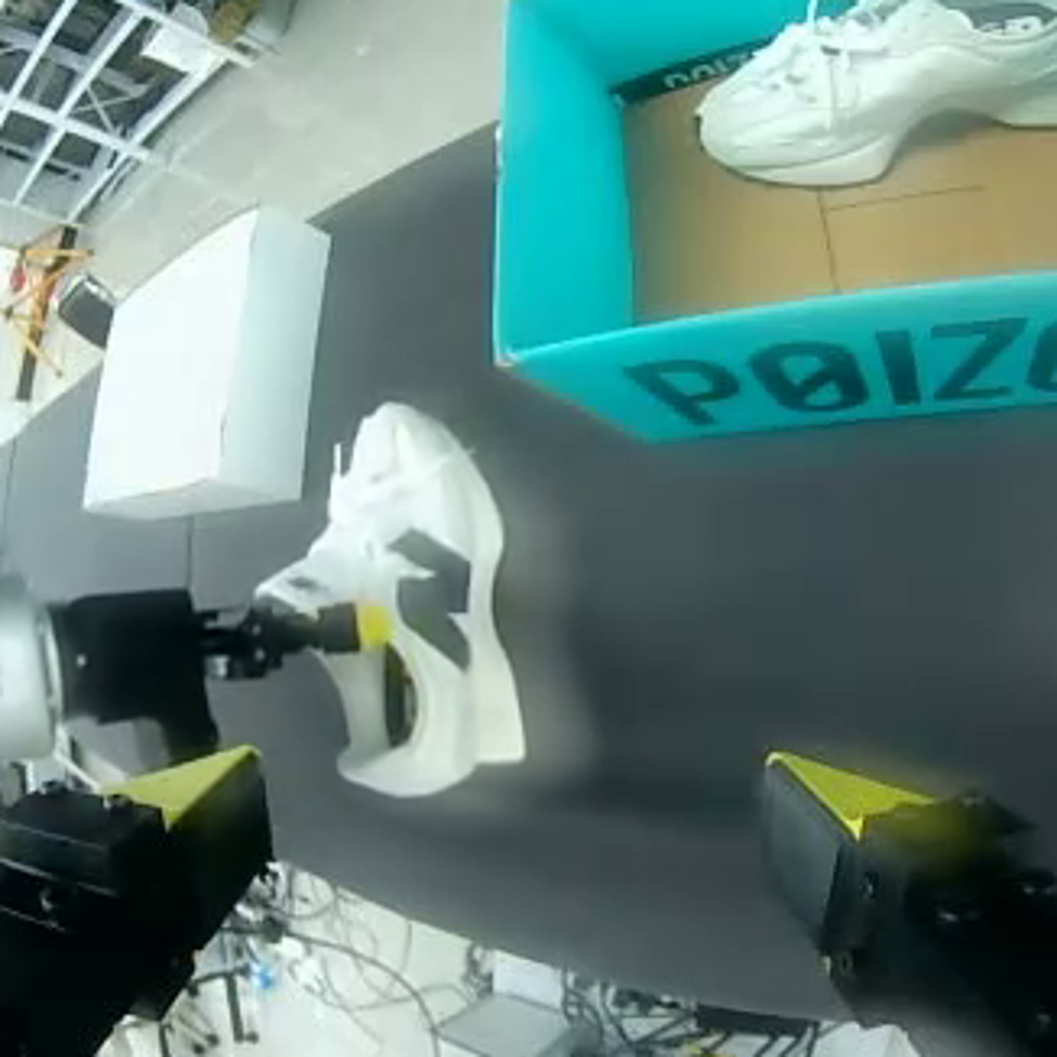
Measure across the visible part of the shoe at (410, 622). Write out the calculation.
Real span ≈ 23.7 cm
Edges: (337, 466), (477, 762)
Apparent span = √((477 - 337)² + (762 - 466)²) = 327 px
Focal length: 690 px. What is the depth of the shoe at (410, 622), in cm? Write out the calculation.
Depth = focal length · real span / apparent span = 690 · 23.7 / 327 = 50.0 cm
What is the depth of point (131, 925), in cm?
6.4
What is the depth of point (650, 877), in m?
0.40
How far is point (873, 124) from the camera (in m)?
0.32
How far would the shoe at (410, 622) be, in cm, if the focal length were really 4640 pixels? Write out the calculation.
Depth = focal length · real span / apparent span = 4640 · 23.7 / 327 = 336.3 cm
